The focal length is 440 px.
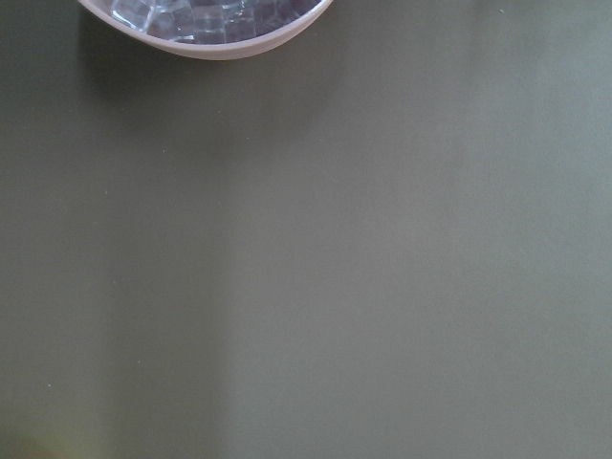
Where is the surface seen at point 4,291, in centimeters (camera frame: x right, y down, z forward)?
(-23.0, 4.8, 33.4)

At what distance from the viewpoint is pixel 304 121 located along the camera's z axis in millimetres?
339

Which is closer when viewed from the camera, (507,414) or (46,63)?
(46,63)

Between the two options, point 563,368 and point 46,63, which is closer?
point 46,63

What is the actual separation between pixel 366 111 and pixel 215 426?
0.894ft

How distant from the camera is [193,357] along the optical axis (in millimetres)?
343

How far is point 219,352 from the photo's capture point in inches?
13.53

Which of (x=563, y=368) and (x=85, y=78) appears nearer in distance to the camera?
(x=85, y=78)

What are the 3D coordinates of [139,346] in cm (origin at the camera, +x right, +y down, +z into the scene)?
(-12.9, 9.1, 34.1)

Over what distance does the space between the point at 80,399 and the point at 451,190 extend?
13.00 inches

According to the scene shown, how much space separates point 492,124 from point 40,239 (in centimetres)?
35.8

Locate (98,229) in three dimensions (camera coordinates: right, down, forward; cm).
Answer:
(-15.9, 0.1, 33.6)

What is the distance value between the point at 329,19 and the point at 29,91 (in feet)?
0.761

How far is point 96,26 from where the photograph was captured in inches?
12.96

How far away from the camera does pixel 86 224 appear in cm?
33.5

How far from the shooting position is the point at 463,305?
35.0 cm

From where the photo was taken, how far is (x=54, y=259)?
0.335 meters

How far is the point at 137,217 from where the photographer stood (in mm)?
337

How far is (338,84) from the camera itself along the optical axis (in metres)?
0.339

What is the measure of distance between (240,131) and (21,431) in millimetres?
287

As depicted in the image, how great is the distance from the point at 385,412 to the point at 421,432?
0.110ft
